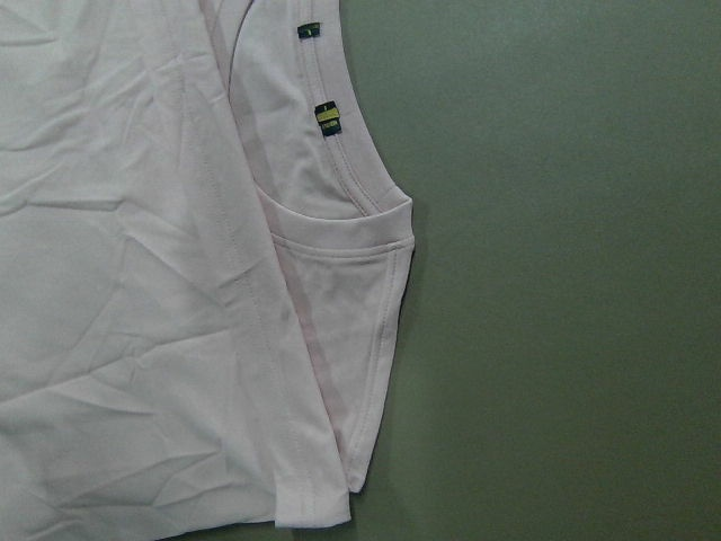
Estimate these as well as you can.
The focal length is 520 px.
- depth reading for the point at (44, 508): 0.320 m.
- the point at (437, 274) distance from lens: 0.268 m.
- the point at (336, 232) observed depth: 0.279 m.
